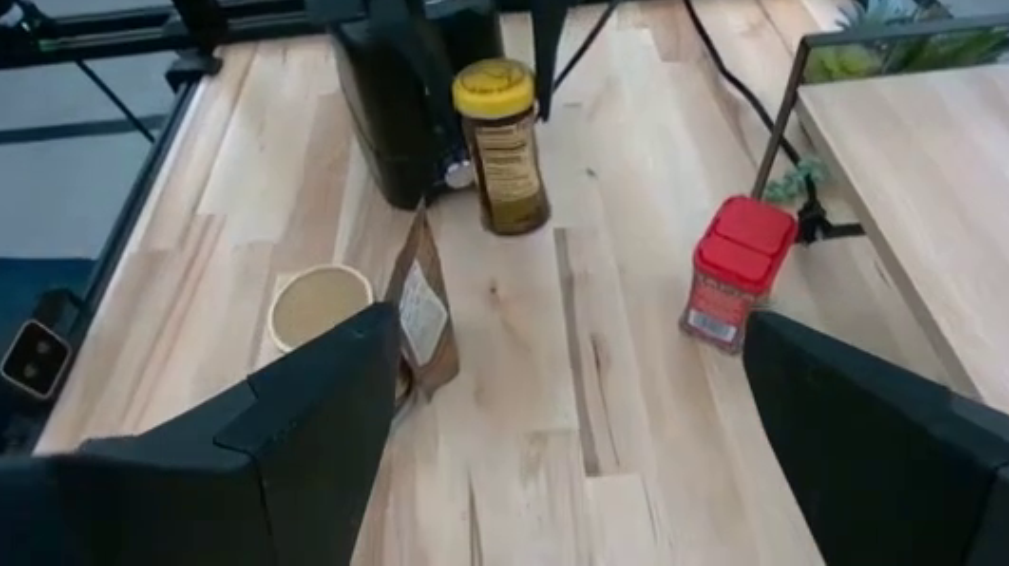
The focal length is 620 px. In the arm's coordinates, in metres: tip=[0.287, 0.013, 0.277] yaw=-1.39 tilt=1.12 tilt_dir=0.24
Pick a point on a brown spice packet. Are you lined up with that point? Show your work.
Brown spice packet: at (417, 297)
Spot straight below the gripper: below the image
Offset right in the image ≈ -0.090 m
Offset up in the image ≈ 0.152 m
Image right, in the arm's axes = (cos(yaw), sin(yaw)) = (cos(-1.39), sin(-1.39)) = (0.180, -0.984)
Image up, in the arm's axes = (-sin(yaw), cos(yaw)) = (0.984, 0.180)
Move = offset right × image right + offset up × image up = -0.090 × (0.180, -0.984) + 0.152 × (0.984, 0.180) = (0.133, 0.116) m
Goal = tip + move = (0.287, 0.013) + (0.133, 0.116) = (0.420, 0.129) m
Length of the move = √(0.133² + 0.116²) = 0.176 m
Lined up (within 0.02 m)? 0.176 ≥ 0.02, so no
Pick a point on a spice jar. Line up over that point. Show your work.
Spice jar: at (493, 84)
Spot straight below the gripper: below the image
Offset right in the image ≈ -0.038 m
Offset up in the image ≈ 0.236 m
Image right, in the arm's axes = (cos(yaw), sin(yaw)) = (cos(-1.39), sin(-1.39)) = (0.180, -0.984)
Image up, in the arm's axes = (-sin(yaw), cos(yaw)) = (0.984, 0.180)
Move = offset right × image right + offset up × image up = -0.038 × (0.180, -0.984) + 0.236 × (0.984, 0.180) = (0.225, 0.080) m
Goal = tip + move = (0.287, 0.013) + (0.225, 0.080) = (0.512, 0.093) m
Length of the move = √(0.225² + 0.080²) = 0.239 m
Lined up already (within 0.02 m)? 0.239 ≥ 0.02, so no
